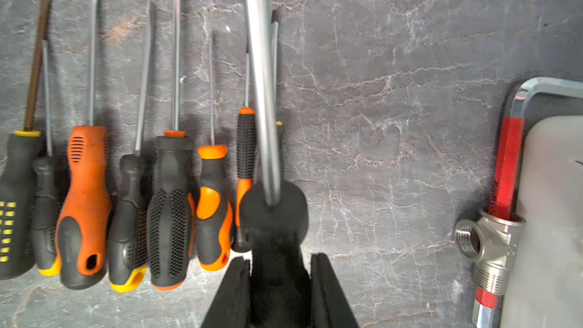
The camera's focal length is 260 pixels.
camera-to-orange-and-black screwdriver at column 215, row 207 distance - 17.2 cm
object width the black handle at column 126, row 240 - 2.2 cm
